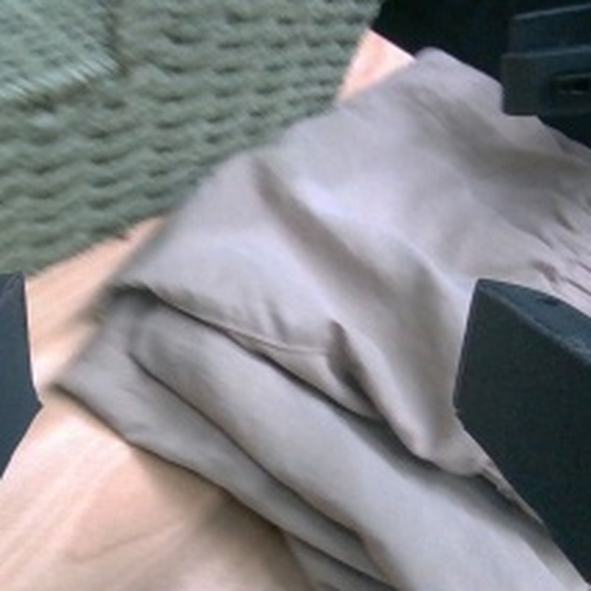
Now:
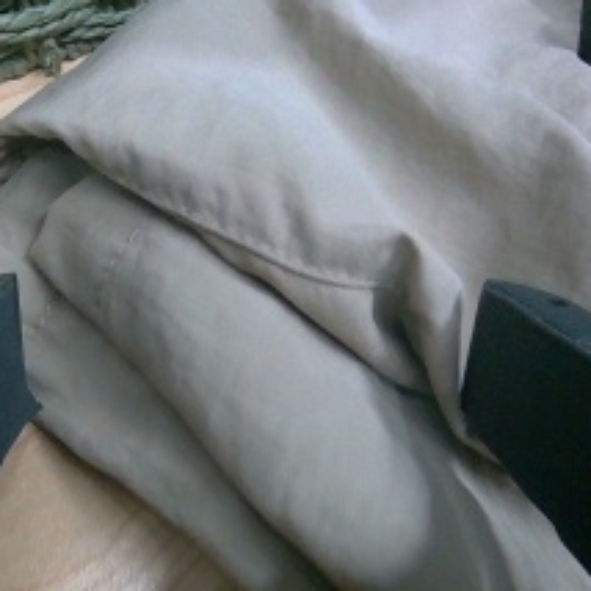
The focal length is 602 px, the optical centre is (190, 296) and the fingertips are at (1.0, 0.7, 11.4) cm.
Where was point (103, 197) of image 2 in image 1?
[172, 317]
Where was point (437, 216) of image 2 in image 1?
[361, 314]
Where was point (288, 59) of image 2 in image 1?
[268, 225]
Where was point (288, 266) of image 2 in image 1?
[275, 345]
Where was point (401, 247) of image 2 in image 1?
[334, 328]
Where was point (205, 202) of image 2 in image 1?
[227, 315]
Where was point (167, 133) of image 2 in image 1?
[204, 280]
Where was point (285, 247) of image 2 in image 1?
[272, 335]
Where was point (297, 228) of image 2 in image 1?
[276, 325]
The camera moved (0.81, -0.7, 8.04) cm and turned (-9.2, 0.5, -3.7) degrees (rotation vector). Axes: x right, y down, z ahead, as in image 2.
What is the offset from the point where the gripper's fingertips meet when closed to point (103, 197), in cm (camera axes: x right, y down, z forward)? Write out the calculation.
In image 1: (172, 317)
Lens distortion: small
Without the rotation = (172, 317) rotated by (9.2, -0.5, 3.7) degrees = (168, 219)
Shift in x = 168 - 103 = 65 px
Pixels from centre = 168 - 190 = -22 px
Depth = (focal length · move right - pixels from centre · move ahead) / shift = (602 · 0.81 - (-22) · 8.04) / 65 = (487.62 - (-176.88)) / 65 = 664.5 / 65 = 10.2 cm
Right of the camera = (x - centre x) · depth / focal length = (103 - 190) · 10.2 / 602 = -1.5 cm
Down from the camera = (y - centre y) · depth / focal length = (197 - 296) · 10.2 / 602 = -1.7 cm
Offset = (right, down, depth) - fingertips = (-1.5, -1.7, 10.2) - (1.0, 0.7, 11.4) = (-2.5, -2.4, -1.2) cm
Is that point where the fingertips would close? no
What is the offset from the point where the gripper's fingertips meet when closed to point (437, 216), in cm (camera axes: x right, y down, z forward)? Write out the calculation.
In image 1: (361, 314)
Lens distortion: small
Without the rotation = (361, 314) rotated by (9.2, -0.5, 3.7) degrees = (358, 228)
Shift in x = 358 - 437 = -79 px
Pixels from centre = 358 - 190 = 168 px
Depth = (focal length · move right - pixels from centre · move ahead) / shift = (602 · 0.81 - 168 · 8.04) / (-79) = (487.62 - 1350.72) / (-79) = -863.1 / (-79) = 10.9 cm
Right of the camera = (x - centre x) · depth / focal length = (437 - 190) · 10.9 / 602 = 4.5 cm
Down from the camera = (y - centre y) · depth / focal length = (216 - 296) · 10.9 / 602 = -1.4 cm
Offset = (right, down, depth) - fingertips = (4.5, -1.4, 10.9) - (1.0, 0.7, 11.4) = (3.5, -2.1, -0.5) cm
Is that point where the fingertips would close? no
